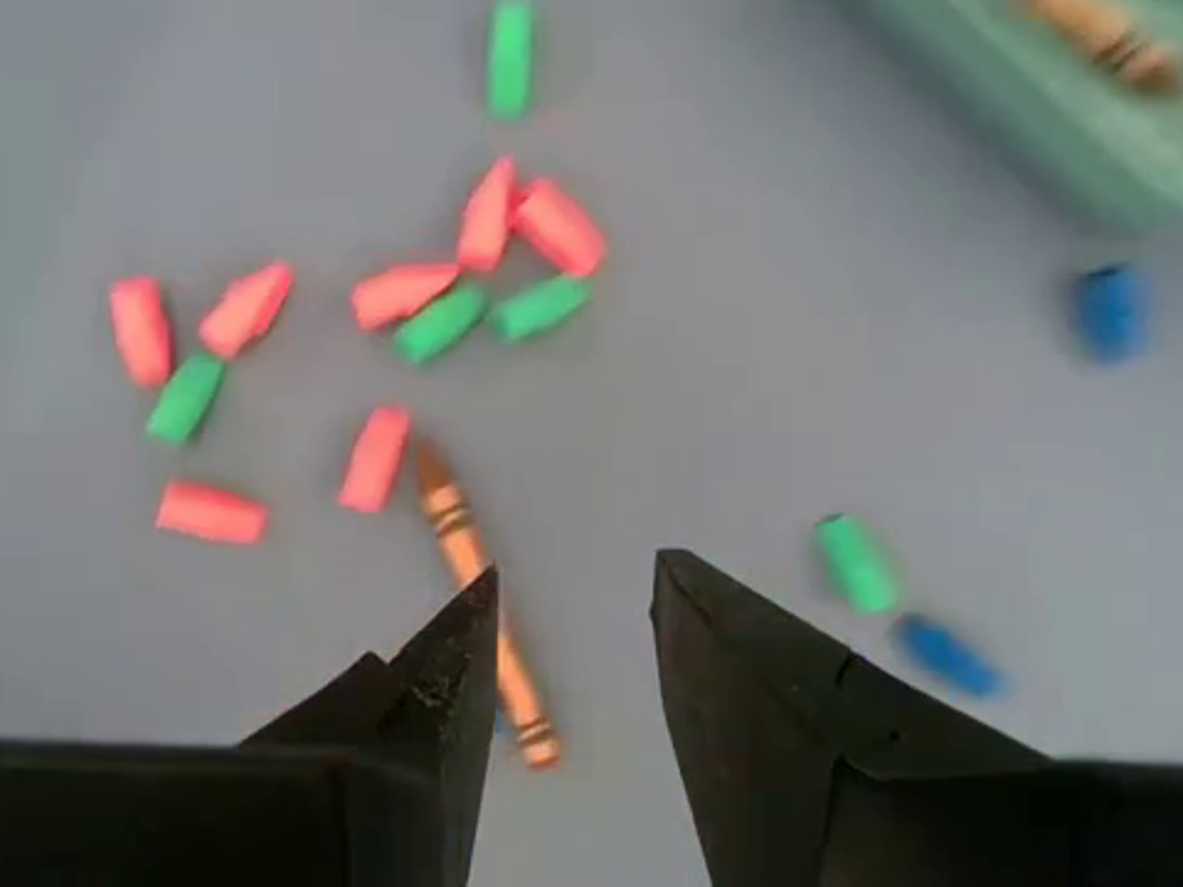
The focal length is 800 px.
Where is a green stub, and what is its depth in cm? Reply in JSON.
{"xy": [188, 392], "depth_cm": 20.3}
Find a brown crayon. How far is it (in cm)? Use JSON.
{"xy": [444, 506], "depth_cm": 20.7}
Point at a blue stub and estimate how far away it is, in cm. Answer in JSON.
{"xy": [932, 644], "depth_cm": 21.5}
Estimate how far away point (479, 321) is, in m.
0.206
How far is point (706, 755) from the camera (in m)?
0.083
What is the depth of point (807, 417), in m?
0.212
